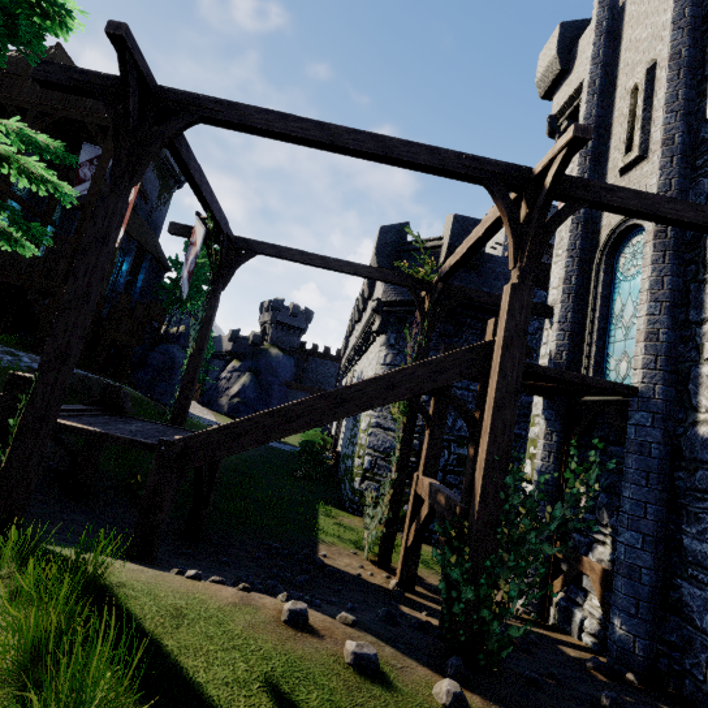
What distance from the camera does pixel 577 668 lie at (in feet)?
22.2

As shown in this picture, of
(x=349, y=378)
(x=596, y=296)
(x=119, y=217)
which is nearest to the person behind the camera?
(x=119, y=217)

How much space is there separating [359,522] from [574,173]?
12.9 meters

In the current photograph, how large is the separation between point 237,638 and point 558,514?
13.7 feet

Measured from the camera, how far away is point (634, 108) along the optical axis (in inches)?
396

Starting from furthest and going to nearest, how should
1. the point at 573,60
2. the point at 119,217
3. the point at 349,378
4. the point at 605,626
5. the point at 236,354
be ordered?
1. the point at 236,354
2. the point at 349,378
3. the point at 573,60
4. the point at 605,626
5. the point at 119,217

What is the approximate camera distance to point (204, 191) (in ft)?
28.9

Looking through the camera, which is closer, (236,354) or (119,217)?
(119,217)

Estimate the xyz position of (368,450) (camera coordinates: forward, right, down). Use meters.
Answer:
(16.56, 0.52, 3.72)

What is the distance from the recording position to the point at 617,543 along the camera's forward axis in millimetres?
7374

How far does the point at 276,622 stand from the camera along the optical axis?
440 cm

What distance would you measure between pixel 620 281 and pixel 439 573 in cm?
874

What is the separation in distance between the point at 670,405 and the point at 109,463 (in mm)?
13750

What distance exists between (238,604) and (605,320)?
9604mm

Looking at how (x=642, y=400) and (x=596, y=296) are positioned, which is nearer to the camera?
(x=642, y=400)

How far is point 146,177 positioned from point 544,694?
47441 millimetres

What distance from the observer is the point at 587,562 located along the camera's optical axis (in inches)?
339

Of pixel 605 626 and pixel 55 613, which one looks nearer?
pixel 55 613

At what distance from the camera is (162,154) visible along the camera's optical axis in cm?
4066

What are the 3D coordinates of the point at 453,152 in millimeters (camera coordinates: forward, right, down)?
(6311, 1508, -3110)

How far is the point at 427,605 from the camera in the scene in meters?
8.99

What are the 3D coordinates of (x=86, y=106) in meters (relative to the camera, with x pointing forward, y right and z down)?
(18.03, -12.38, -11.48)

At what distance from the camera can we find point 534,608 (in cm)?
965
